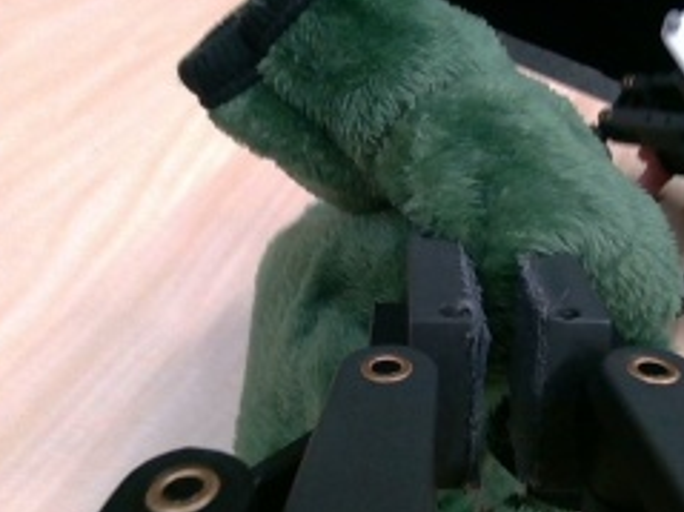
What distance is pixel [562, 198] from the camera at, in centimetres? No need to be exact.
9 cm
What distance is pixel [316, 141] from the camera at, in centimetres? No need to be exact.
12 cm
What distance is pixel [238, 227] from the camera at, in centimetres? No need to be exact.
30 cm
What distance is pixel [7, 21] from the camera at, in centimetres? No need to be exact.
37 cm
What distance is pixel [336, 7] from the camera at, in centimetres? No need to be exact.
11 cm
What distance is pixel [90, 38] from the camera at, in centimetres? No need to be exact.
37 cm
